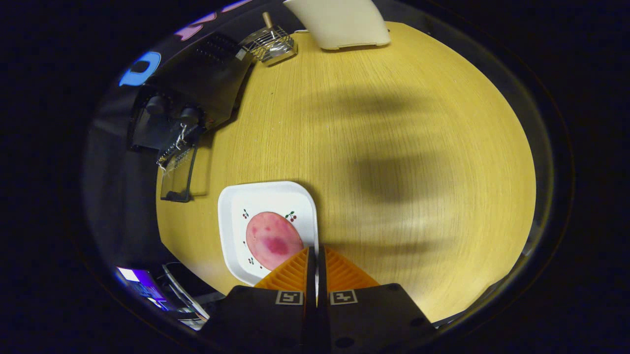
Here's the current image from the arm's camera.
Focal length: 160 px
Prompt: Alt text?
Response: A gripper with orange fingers reaches toward a pink round item on a white dish on a wooden table.

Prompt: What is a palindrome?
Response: A palindrome is a word or phrase that reads the same forwards and backwards, such as "level".

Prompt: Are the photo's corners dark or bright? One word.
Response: Dark

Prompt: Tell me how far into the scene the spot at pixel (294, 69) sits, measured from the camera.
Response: approximately 223mm

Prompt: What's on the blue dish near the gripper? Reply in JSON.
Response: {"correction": "The dish is white, not blue", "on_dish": "a pink round item"}

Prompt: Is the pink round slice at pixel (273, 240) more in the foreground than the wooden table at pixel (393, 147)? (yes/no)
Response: no

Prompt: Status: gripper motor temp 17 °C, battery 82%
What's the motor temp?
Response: 17 °C

